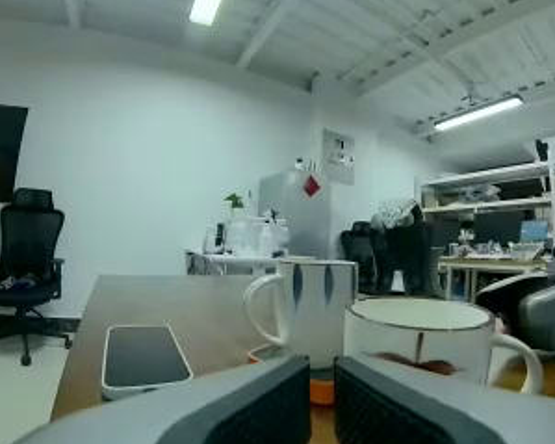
i need the depth for the spot at (361, 179)
Answer:
3.57m.
i need the depth for the spot at (325, 25)
Answer:
2.44m.
i need the depth for the spot at (466, 287)
Answer:
2.53m.
i need the depth for the spot at (212, 34)
Answer:
2.69m.
i need the depth for the spot at (450, 65)
Answer:
2.57m.
